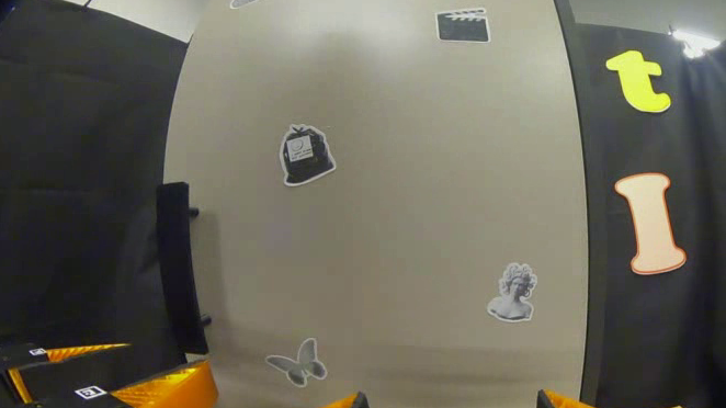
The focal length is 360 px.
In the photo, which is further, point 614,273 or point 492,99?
point 614,273

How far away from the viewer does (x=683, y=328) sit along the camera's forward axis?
1.945 ft

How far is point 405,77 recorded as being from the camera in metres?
0.207

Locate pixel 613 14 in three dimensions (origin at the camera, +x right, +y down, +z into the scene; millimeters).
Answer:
(708, -736, 793)

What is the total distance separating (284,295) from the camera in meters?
0.202

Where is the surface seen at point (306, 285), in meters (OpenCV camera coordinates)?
(-0.033, 0.051, 0.201)

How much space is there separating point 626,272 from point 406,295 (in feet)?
2.613

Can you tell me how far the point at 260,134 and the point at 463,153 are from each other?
12.1 centimetres

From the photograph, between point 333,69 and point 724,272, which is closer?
point 333,69

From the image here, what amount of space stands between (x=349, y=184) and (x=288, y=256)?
5.7 centimetres

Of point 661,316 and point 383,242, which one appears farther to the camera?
point 661,316

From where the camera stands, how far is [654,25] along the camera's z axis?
734mm

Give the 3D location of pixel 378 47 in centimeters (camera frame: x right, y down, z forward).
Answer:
(0.5, -11.3, 21.1)

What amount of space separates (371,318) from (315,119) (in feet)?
0.445

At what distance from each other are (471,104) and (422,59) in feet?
0.147

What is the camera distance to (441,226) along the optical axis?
0.646ft

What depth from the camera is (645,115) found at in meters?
0.726

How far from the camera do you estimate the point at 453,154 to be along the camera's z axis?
0.200 metres

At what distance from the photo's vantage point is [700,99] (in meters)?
0.642

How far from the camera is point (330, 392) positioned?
194 millimetres

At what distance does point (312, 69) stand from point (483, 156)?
0.400 ft
